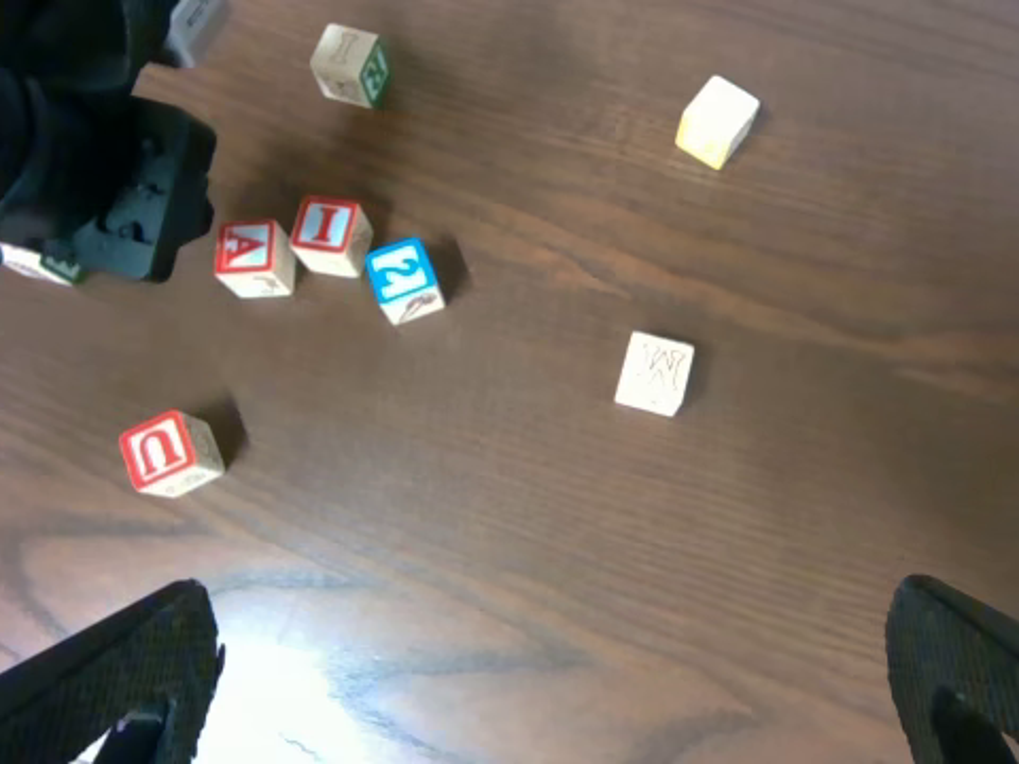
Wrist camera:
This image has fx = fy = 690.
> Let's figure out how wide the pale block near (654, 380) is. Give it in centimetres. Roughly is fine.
3 centimetres
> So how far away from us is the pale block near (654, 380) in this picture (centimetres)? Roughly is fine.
32 centimetres
